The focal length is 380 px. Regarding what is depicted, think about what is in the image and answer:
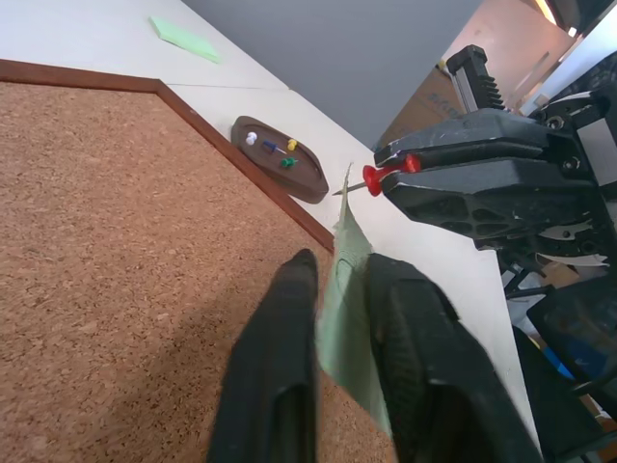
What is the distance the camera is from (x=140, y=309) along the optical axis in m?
0.138

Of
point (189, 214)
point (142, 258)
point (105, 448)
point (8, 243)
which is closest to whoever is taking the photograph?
point (105, 448)

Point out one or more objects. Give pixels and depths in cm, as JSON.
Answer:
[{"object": "green note", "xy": [349, 319], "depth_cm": 8.3}, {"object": "red pushpin", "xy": [371, 180], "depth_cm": 9.1}, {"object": "tray", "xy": [310, 182], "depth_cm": 32.9}]

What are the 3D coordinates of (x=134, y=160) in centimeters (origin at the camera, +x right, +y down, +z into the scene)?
(-9.3, -4.0, 20.2)

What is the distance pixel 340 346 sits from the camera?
0.078 m

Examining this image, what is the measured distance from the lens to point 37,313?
116 millimetres

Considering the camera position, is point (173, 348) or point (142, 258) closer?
point (173, 348)

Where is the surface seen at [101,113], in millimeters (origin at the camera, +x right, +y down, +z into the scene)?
(-120, -70, 217)

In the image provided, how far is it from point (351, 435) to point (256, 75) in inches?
20.62

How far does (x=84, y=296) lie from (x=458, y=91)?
6.71 inches

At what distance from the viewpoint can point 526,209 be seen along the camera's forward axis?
0.107m

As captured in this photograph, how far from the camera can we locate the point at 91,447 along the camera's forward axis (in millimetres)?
99

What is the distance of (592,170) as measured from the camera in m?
0.118

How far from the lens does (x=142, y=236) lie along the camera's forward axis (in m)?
0.164

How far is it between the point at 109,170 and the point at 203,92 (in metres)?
0.231

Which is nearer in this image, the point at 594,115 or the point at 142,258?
the point at 594,115

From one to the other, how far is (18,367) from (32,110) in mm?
139

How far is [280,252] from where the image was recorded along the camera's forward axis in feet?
0.713
